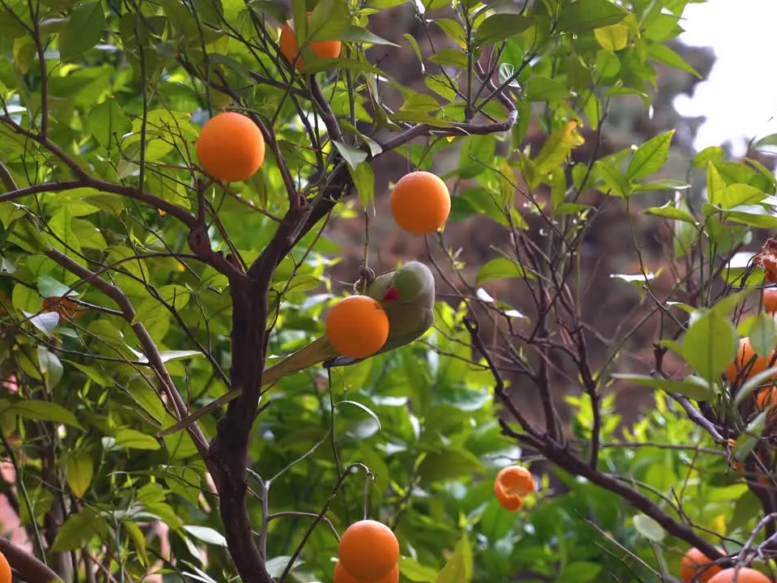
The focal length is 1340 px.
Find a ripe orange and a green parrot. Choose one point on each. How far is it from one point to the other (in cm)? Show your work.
Ripe orange: at (230, 147), depth ≈ 132.3 cm
Green parrot: at (399, 311), depth ≈ 146.8 cm
Offset in the image plane ≈ 23.4 cm
Depth offset = 146.8 - 132.3 = 14.5 cm
Straight-line distance = sqrt(offset in the image plane^2 + depth offset^2) = sqrt(23.4^2 + 14.5^2) = 27.5 cm
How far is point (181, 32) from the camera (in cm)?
137.4
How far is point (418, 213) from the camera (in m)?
1.466
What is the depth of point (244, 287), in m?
1.370
